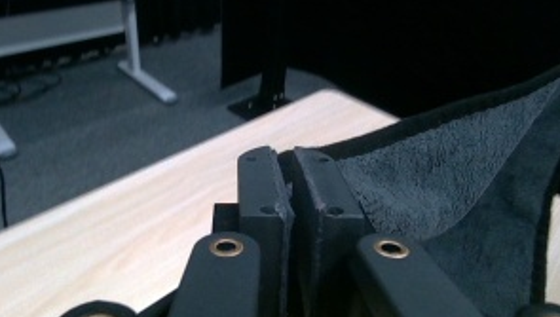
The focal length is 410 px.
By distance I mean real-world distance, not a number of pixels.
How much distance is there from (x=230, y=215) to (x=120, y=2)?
2.325 meters

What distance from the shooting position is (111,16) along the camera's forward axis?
207.5 centimetres

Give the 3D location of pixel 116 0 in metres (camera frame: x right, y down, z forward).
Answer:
(-0.872, -0.841, 2.119)

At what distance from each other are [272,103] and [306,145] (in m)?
1.207

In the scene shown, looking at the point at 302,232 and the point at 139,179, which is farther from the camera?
the point at 139,179

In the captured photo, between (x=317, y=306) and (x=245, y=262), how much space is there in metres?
0.023

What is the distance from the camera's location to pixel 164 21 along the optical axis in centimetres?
262.5

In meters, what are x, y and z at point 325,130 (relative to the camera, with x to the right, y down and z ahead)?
(0.067, -0.043, 0.626)

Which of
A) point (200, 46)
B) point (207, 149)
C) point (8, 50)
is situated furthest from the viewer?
point (200, 46)

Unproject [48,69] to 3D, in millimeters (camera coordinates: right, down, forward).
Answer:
(-1293, -498, 2189)

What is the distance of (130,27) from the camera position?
204.8cm

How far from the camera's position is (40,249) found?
39.0 cm

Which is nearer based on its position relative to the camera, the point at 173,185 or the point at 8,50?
the point at 173,185

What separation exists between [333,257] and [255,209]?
18mm

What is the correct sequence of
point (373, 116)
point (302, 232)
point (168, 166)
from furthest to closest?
1. point (373, 116)
2. point (168, 166)
3. point (302, 232)

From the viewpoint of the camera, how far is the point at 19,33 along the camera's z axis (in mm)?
1728

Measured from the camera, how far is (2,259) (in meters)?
0.375

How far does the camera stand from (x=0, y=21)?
1.652 meters

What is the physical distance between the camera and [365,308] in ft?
0.246

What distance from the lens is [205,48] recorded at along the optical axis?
2.629 metres

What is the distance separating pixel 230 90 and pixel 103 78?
2.283ft

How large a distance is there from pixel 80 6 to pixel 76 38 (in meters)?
0.157

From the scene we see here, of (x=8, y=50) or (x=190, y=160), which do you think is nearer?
(x=190, y=160)
